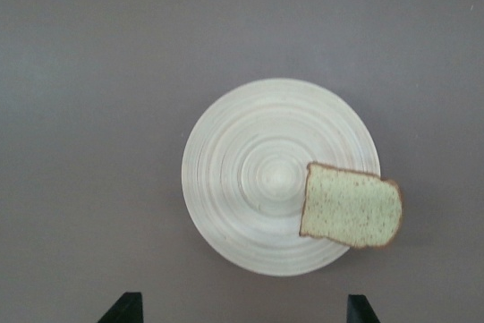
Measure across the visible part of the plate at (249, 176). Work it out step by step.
Real size ~ 30.6 cm
Edges: (238, 266), (313, 84)
Size in the image = sqrt((313 - 238)**2 + (266 - 84)**2) = 197 px
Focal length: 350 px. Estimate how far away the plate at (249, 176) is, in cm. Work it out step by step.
Depth = focal length * real size / size in the image = 350 * 30.6 / 197 = 54.4 cm
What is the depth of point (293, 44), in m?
0.529
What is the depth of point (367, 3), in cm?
50.9
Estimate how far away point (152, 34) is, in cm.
55.0
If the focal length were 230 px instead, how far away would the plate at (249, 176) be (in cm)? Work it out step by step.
Depth = focal length * real size / size in the image = 230 * 30.6 / 197 = 35.7 cm
